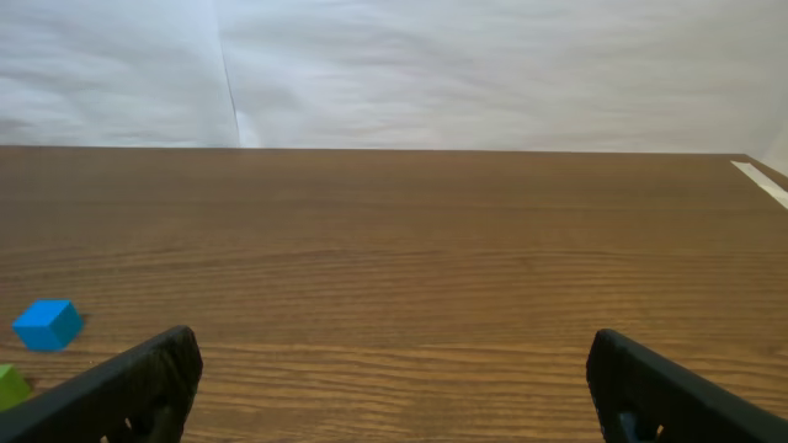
Which way is the blue cube at pixel <48, 323>, left or right of the gripper jaws? left
What is the depth gap between the gripper fingertips and the blue cube at pixel <48, 323>, along the approach direction only, in inches? No need to be exact. Write numbers in words. six inches
